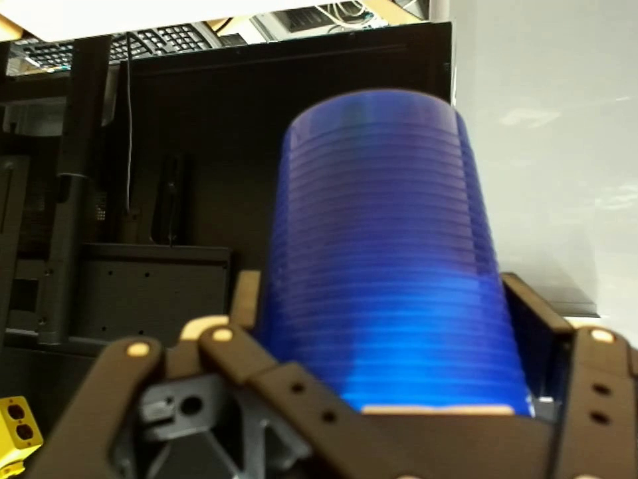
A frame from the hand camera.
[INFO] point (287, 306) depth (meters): 0.13
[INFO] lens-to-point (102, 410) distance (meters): 0.09
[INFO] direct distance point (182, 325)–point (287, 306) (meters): 0.64
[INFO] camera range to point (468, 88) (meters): 1.27
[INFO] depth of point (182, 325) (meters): 0.73
